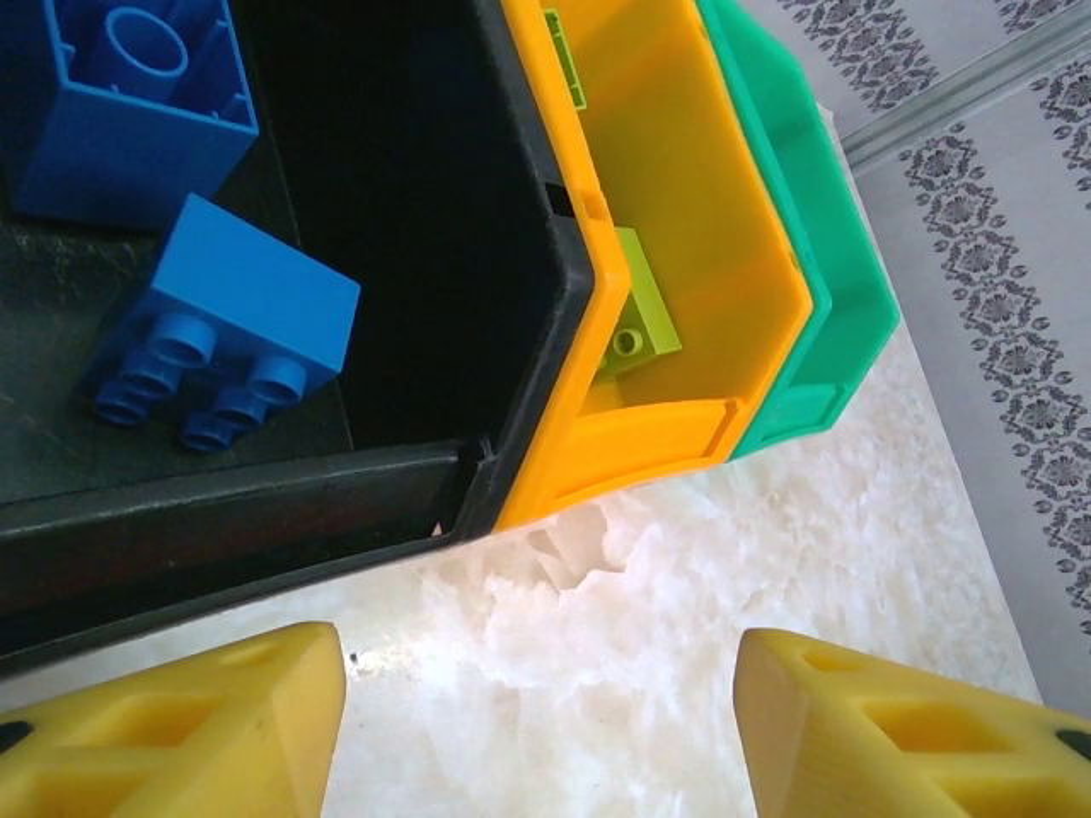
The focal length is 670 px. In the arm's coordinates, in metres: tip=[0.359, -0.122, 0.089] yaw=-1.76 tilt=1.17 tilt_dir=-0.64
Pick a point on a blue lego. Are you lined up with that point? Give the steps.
Blue lego: at (236, 328)
Spot straight below the gripper: (279, 701)
Gap right in the image: about -0.043 m
Gap up in the image: about 0.048 m
Image right, in the arm's axes = (cos(yaw), sin(yaw)) = (cos(-1.76), sin(-1.76)) = (-0.188, -0.982)
Image up, in the arm's axes = (-sin(yaw), cos(yaw)) = (0.982, -0.188)
Move = gap right * image right + gap up * image up = -0.043 * (-0.188, -0.982) + 0.048 * (0.982, -0.188) = (0.055, 0.033) m
Goal = tip + move = (0.359, -0.122) + (0.055, 0.033) = (0.414, -0.089) m
Length of the move = sqrt(0.055^2 + 0.033^2) = 0.064 m
Lined up (within 0.02 m)? 0.064 >= 0.02, so no
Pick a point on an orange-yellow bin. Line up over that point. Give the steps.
Orange-yellow bin: at (657, 135)
Spot straight below the gripper: (279, 701)
Gap right in the image: about 0.073 m
Gap up in the image: about 0.189 m
Image right, in the arm's axes = (cos(yaw), sin(yaw)) = (cos(-1.76), sin(-1.76)) = (-0.188, -0.982)
Image up, in the arm's axes = (-sin(yaw), cos(yaw)) = (0.982, -0.188)
Move = gap right * image right + gap up * image up = 0.073 * (-0.188, -0.982) + 0.189 * (0.982, -0.188) = (0.172, -0.107) m
Goal = tip + move = (0.359, -0.122) + (0.172, -0.107) = (0.531, -0.229) m
Length of the move = sqrt(0.172^2 + (-0.107)^2) = 0.203 m
Lined up to begin with (within 0.02 m)? 0.203 >= 0.02, so no
